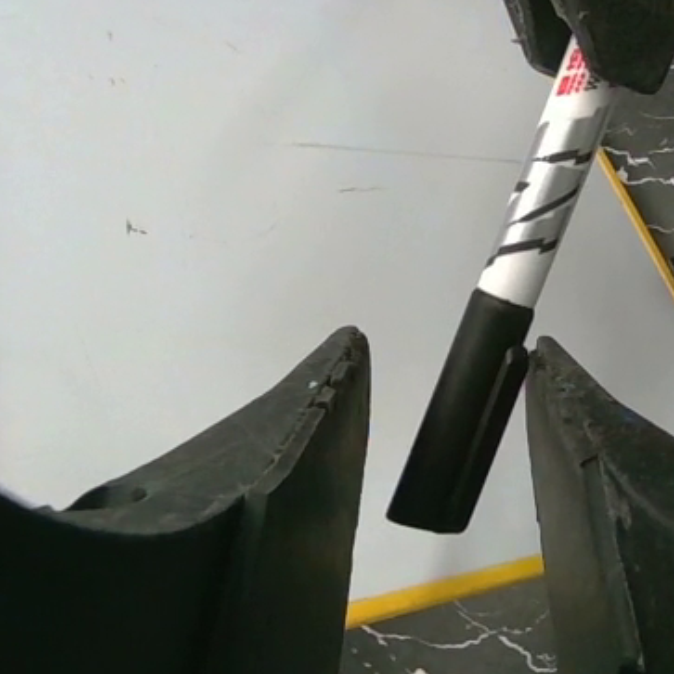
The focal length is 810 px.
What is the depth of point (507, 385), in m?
0.125
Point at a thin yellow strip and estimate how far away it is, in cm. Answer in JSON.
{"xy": [375, 608], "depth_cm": 22.2}
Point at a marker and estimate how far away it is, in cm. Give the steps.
Position in the image: (479, 379)
Edges: (424, 527), (596, 78)
Size in the image = sqrt((596 - 424)^2 + (527 - 78)^2) = 481 px
True size: about 7.4 cm
Depth = focal length * true size / size in the image = 810 * 7.4 / 481 = 12.5 cm
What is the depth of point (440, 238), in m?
0.324
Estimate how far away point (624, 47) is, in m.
0.115
